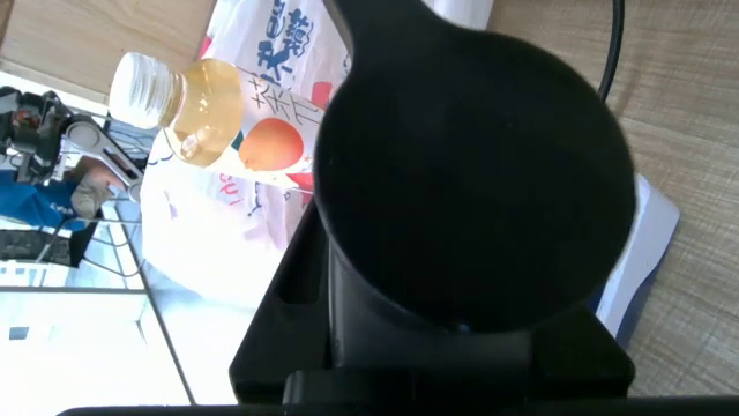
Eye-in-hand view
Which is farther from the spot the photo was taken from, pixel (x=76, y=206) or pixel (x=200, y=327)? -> pixel (x=76, y=206)
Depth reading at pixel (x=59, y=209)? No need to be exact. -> about 2.6 meters
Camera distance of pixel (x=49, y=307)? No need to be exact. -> about 2.3 meters
